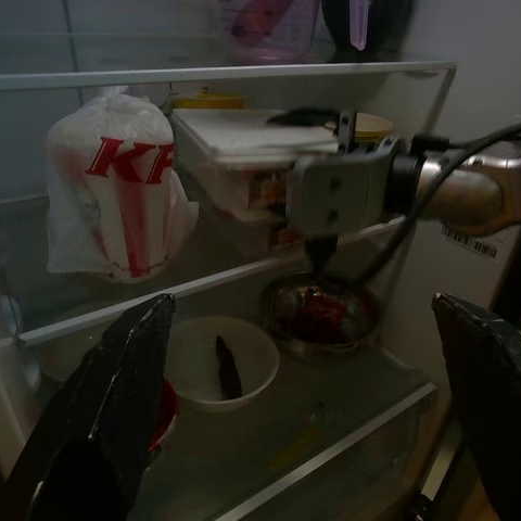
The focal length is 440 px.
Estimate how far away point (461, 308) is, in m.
0.096
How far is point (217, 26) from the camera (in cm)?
40.6
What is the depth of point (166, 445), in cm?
51.7
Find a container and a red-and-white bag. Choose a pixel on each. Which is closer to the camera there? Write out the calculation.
Container: pixel (262, 29), depth ≈ 40.4 cm
Red-and-white bag: pixel (122, 216), depth ≈ 36.1 cm
Comparison: 36.1 < 40.4
Answer: red-and-white bag
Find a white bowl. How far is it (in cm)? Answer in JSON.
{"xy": [192, 366], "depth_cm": 58.3}
